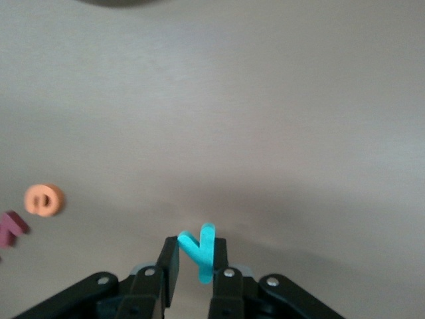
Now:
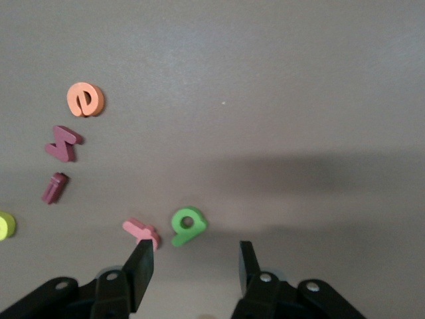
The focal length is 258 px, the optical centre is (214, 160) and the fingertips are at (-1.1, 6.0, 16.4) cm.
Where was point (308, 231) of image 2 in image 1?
out of view
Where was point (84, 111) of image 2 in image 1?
[38, 211]
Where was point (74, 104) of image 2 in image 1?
[29, 202]
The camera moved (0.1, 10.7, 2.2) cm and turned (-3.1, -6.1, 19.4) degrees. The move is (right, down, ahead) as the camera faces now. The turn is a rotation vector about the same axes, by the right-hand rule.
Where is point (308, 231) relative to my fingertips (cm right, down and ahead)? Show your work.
Match in image 1: out of view, so can't triangulate
Depth by eye ≈ 20.3 cm
Right of the camera = (x − centre x) × depth ÷ focal length = (308 − 214) × 20.3 ÷ 258 = 7.4 cm
Down from the camera = (y − centre y) × depth ÷ focal length = (231 − 160) × 20.3 ÷ 258 = 5.6 cm
Offset = (right, down, depth) − fingertips = (7.4, 5.6, 20.3) − (-1.1, 6.0, 16.4) = (8.5, -0.4, 3.9) cm
Between the fingers? no
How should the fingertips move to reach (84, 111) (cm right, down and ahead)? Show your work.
Match in image 1: (38, 211)
Lens distortion: small
Corrected for the turn = (38, 211) rotated by (3.1, 6.1, -19.4) degrees = (99, 241)
Parallax in y = 241 − 111 = 130 px
Pixels from centre = 241 − 160 = 81 px
Depth = (focal length × move down − pixels from centre × move ahead) ÷ parallax = (258 × 10.7 − 81 × 2.2) ÷ 130 = (2760.6 − 178.2) ÷ 130 = 2582.4 ÷ 130 = 19.9 cm
Right of the camera = (x − centre x) × depth ÷ focal length = (84 − 214) × 19.9 ÷ 258 = -10.0 cm
Down from the camera = (y − centre y) × depth ÷ focal length = (111 − 160) × 19.9 ÷ 258 = -3.8 cm
Offset = (right, down, depth) − fingertips = (-10.0, -3.8, 19.9) − (-1.1, 6.0, 16.4) = (-8.9, -9.8, 3.5) cm
Between the fingers? no
